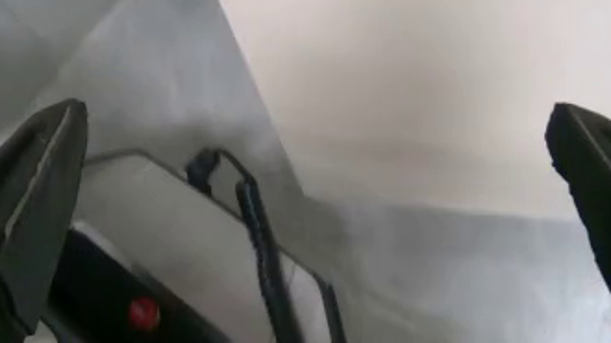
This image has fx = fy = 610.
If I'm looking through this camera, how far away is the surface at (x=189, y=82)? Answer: 86 cm.
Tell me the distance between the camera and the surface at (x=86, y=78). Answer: 92 cm.
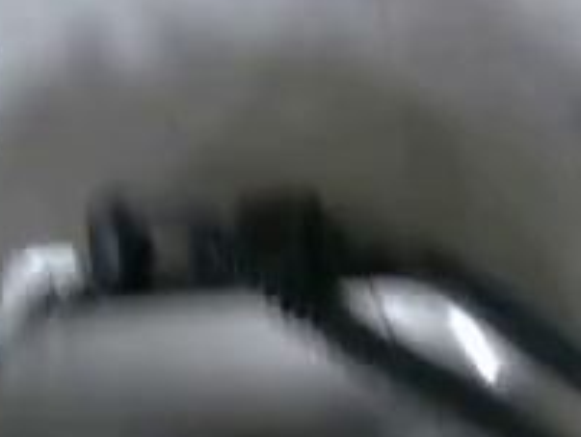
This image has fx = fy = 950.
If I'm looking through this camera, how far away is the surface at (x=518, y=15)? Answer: 68 cm.
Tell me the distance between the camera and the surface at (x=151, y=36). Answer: 74 cm.
